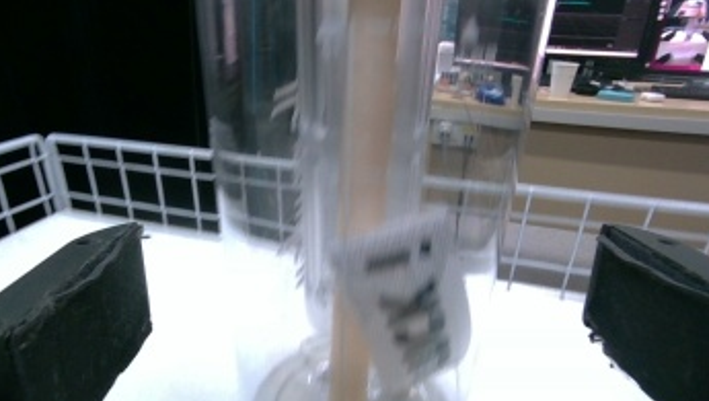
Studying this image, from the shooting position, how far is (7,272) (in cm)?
21.9

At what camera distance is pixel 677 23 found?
1561 millimetres

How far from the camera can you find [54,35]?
1.111 meters

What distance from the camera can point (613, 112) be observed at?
126.8 cm

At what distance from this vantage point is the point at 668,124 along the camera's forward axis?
1247 mm

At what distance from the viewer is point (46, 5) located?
1085 mm

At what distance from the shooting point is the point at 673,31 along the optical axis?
1.569 meters

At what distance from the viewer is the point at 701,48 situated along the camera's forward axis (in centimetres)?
154.2

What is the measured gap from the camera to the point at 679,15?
1.558 metres
